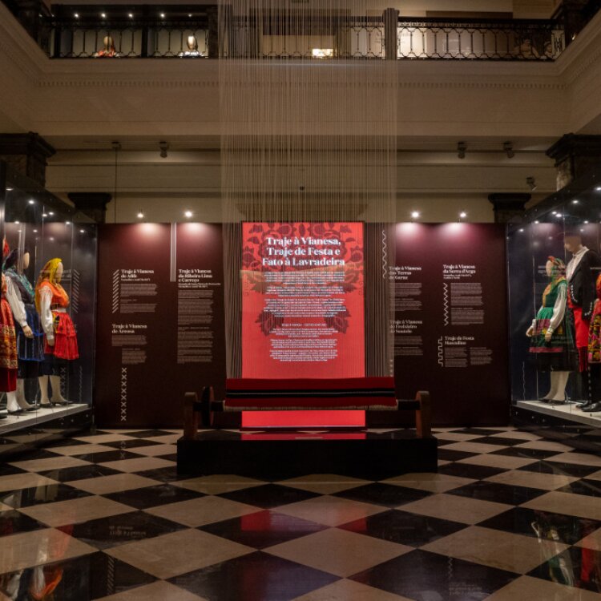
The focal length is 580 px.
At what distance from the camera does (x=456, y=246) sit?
725cm

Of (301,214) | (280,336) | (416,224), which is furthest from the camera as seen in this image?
(416,224)

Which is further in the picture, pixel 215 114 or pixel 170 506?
pixel 215 114

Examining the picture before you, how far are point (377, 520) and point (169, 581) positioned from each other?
125cm

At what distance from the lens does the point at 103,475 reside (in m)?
4.23

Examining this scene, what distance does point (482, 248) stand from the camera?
7250 millimetres

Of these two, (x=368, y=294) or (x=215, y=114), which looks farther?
(x=215, y=114)

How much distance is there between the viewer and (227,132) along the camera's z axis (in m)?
5.11

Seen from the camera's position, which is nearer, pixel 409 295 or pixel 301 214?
pixel 301 214

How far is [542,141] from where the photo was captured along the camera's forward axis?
7059 millimetres

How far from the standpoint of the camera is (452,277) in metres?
7.21

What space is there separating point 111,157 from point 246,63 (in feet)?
13.4

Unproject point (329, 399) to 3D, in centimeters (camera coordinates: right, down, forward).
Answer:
(23, 78, 461)

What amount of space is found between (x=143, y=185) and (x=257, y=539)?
846 centimetres

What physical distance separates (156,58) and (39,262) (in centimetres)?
284

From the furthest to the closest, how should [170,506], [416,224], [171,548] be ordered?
[416,224] > [170,506] > [171,548]

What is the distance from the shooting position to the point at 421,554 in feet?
8.22

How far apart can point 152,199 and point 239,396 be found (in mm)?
7093

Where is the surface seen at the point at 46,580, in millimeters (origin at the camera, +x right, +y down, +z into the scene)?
(-970, 1068, 2223)

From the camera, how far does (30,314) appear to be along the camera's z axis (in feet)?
17.8

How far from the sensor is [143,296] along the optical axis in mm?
7117

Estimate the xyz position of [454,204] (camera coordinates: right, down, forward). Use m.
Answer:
(2.87, -1.78, 10.83)

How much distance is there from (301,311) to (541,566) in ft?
12.2
